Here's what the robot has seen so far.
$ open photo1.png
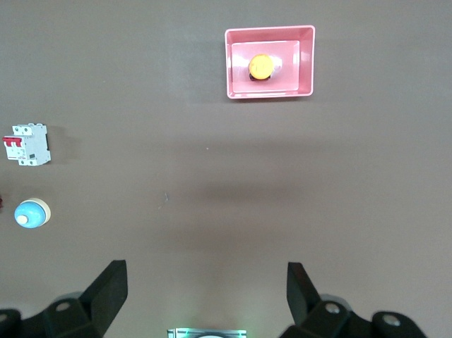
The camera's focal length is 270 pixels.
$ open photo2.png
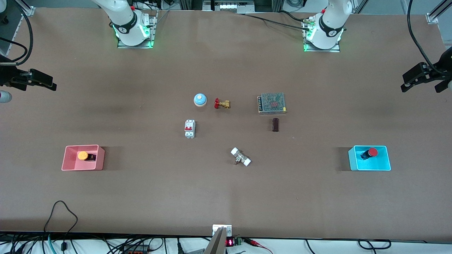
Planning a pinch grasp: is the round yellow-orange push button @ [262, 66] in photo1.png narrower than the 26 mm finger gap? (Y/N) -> N
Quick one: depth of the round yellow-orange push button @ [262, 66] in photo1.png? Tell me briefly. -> Depth: 434 mm.
